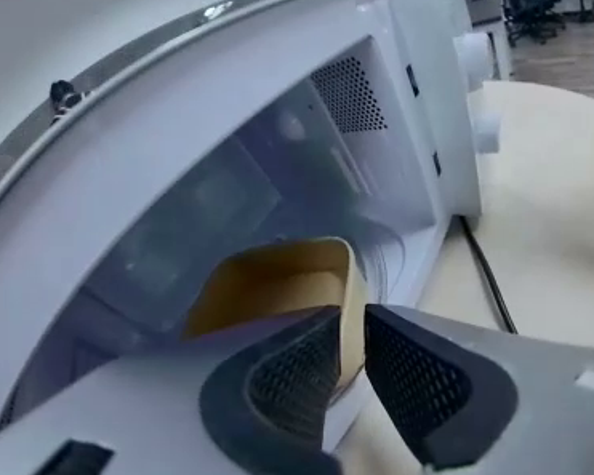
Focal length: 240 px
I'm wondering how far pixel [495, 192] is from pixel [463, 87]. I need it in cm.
18.5
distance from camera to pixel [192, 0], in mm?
2254
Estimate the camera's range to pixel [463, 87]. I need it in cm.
12.2
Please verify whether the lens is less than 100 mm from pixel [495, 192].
no
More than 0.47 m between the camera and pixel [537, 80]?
yes
